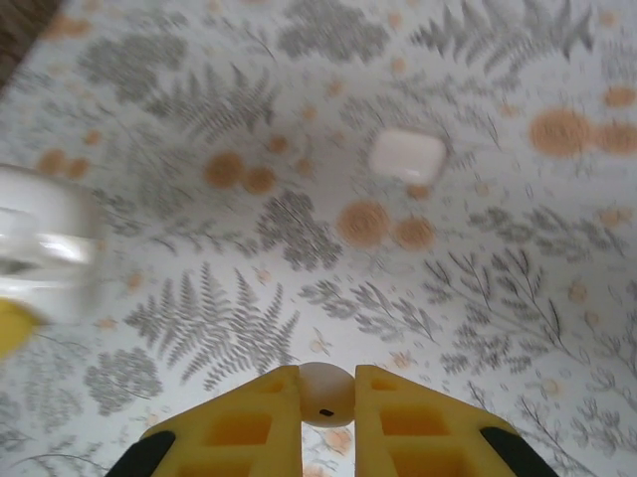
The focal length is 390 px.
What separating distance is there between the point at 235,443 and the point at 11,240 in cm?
8.2

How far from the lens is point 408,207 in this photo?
31.7 cm

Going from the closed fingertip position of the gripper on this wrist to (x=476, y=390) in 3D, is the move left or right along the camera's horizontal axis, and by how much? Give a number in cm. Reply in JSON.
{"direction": "right", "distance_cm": 10.4}

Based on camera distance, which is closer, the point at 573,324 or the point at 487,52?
the point at 573,324

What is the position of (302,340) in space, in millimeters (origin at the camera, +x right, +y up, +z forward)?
(-15, -79, 300)

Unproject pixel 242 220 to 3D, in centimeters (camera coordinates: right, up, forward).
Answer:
(-7.1, 1.6, 34.8)

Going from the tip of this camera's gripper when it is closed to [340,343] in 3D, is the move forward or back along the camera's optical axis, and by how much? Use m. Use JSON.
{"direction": "forward", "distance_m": 0.199}

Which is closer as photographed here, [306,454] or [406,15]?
[306,454]

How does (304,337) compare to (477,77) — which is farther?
(477,77)

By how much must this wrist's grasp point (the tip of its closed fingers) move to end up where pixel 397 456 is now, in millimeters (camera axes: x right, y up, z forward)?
(10, 3, -36)

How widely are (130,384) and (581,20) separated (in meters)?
0.500

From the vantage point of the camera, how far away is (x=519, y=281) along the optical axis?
0.915 ft

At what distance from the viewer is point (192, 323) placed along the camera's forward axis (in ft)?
1.068

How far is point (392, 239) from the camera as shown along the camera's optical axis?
12.23 inches

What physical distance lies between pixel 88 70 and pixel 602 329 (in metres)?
0.584

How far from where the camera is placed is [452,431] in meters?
0.064

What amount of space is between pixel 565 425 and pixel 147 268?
0.345 metres

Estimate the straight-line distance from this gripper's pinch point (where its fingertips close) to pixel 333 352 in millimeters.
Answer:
205

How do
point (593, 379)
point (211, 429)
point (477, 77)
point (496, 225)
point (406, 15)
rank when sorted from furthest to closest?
point (406, 15) > point (477, 77) > point (496, 225) > point (593, 379) > point (211, 429)

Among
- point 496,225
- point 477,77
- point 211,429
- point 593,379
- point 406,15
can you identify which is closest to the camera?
point 211,429

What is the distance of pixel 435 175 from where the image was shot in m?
0.318

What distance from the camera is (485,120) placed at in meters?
0.327

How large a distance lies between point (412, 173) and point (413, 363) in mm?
145

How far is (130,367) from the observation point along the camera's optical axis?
325 mm

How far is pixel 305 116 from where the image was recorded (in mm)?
371

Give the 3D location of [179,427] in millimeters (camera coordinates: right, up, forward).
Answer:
(-24, -32, 65)

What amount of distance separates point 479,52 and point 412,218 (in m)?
0.174
